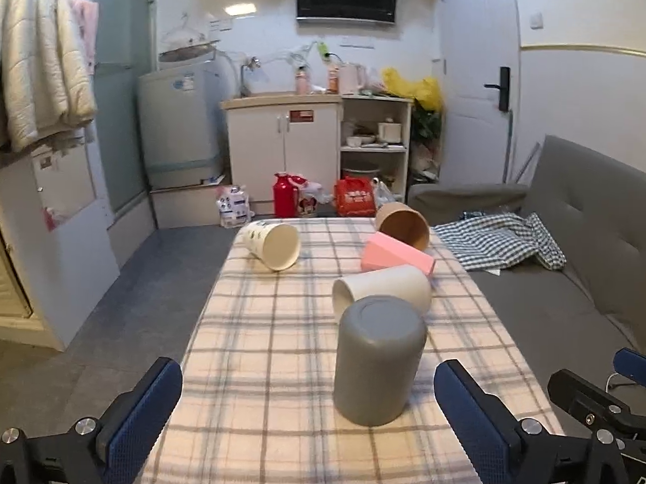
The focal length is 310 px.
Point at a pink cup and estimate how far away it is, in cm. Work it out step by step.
Position in the image: (395, 255)
Endpoints: (362, 250), (431, 256)
Size in the image = sqrt((431 - 362)^2 + (256 - 250)^2) = 69 px
Real size ≈ 9.7 cm
Depth = focal length * real size / size in the image = 310 * 9.7 / 69 = 43.6 cm
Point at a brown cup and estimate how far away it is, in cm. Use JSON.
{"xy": [403, 226], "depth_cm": 51.6}
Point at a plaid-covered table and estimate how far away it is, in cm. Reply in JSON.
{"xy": [268, 457], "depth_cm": 22.2}
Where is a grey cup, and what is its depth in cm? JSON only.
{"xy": [377, 359], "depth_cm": 20.6}
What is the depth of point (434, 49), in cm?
177.7
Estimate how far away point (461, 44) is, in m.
1.417
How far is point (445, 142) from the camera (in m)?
1.953
